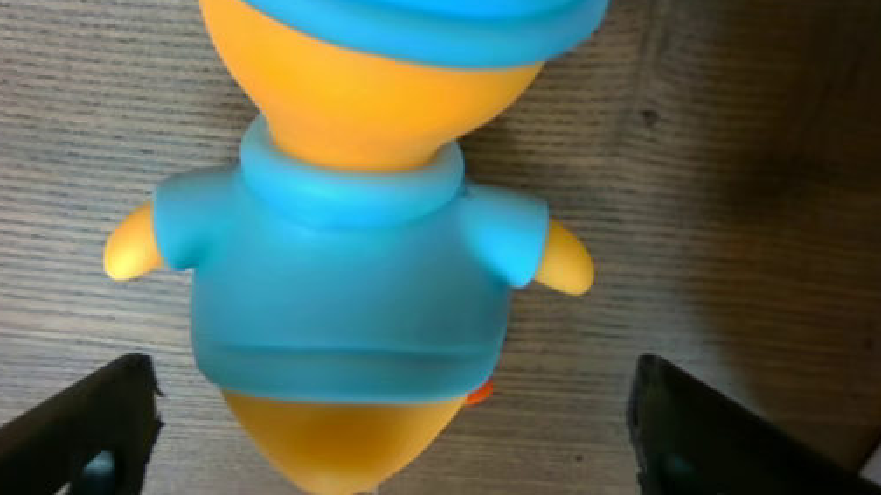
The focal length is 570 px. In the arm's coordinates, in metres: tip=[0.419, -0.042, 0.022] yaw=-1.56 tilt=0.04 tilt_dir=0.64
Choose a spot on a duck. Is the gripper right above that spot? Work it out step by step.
Duck: at (367, 198)
Where the gripper would land: (391, 382)
Gap right in the image ≈ -0.004 m
Gap up in the image ≈ 0.036 m
Image right, in the arm's axes = (cos(yaw), sin(yaw)) = (cos(-1.56), sin(-1.56)) = (0.011, -1.000)
Image up, in the arm's axes = (-sin(yaw), cos(yaw)) = (1.000, 0.011)
Move = gap right × image right + gap up × image up = -0.004 × (0.011, -1.000) + 0.036 × (1.000, 0.011) = (0.036, 0.004) m
New position = tip + move = (0.419, -0.042) + (0.036, 0.004) = (0.455, -0.038) m
Distance to move = √(0.036² + 0.004²) = 0.036 m
Lined up (within 0.02 m)? 0.036 ≥ 0.02, so no
